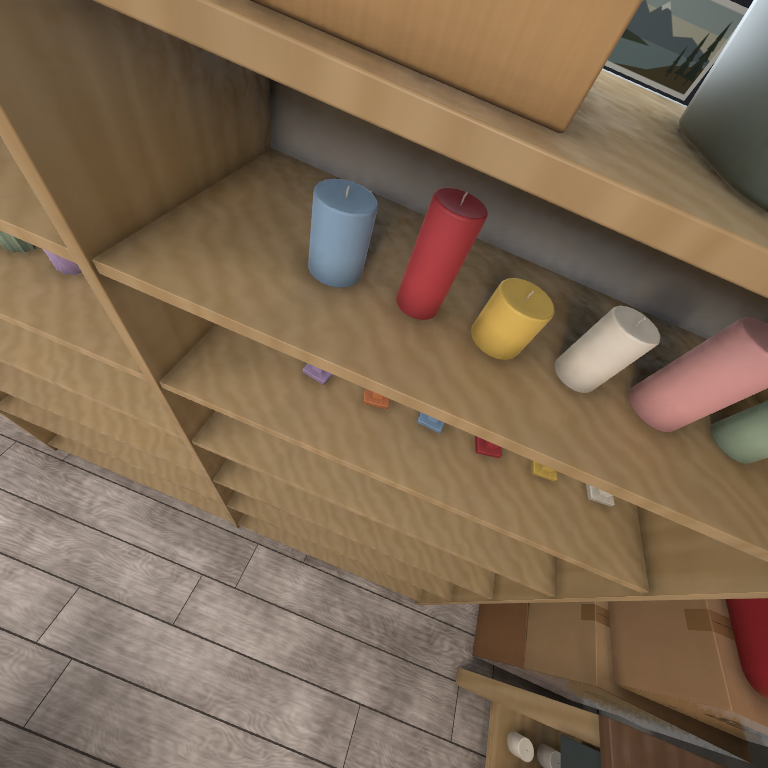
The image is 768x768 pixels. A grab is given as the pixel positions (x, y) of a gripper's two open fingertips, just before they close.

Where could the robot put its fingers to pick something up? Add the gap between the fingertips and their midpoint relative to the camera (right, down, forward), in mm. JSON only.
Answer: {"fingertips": [[303, 212], [380, 231]], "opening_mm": 90, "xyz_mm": [-48, -189, 385]}

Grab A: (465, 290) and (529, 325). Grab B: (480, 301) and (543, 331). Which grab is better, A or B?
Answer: B

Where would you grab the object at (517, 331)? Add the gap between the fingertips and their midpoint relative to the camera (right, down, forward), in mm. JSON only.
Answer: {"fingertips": [[482, 296], [543, 338]], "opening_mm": 90, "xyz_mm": [159, -83, 409]}

